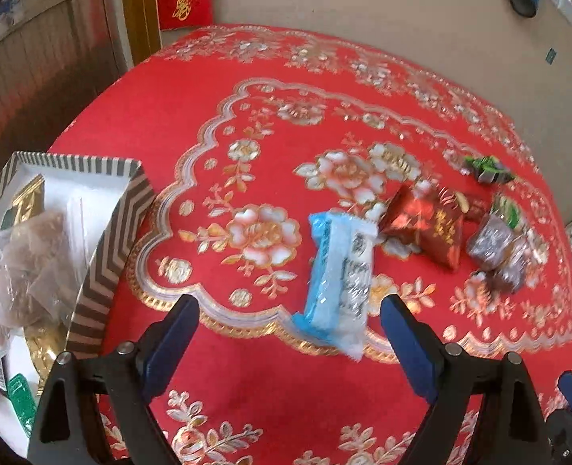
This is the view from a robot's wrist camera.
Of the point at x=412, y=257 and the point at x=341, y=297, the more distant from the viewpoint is the point at x=412, y=257.
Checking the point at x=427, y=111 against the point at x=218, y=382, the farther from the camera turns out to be the point at x=427, y=111.
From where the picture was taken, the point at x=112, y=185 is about 6 inches away.
